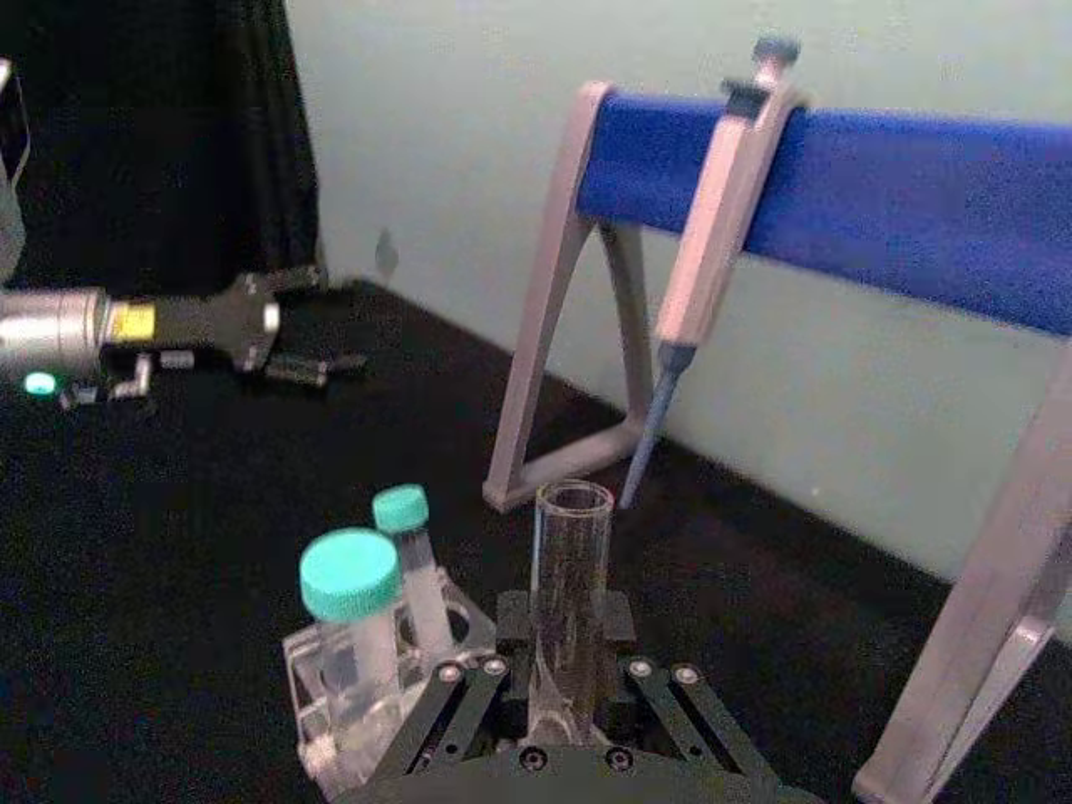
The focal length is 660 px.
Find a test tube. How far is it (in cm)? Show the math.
Pixel: (572, 540)
Opposite edges: (531, 609), (601, 614)
Size in the image = √((601 − 531)² + (614 − 609)²) = 70 px
True size ≈ 1.5 cm
Depth = focal length × true size / size in the image = 660 × 1.5 / 70 = 14.1 cm
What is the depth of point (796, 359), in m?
0.454
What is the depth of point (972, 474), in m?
0.388
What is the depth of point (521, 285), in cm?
67.0
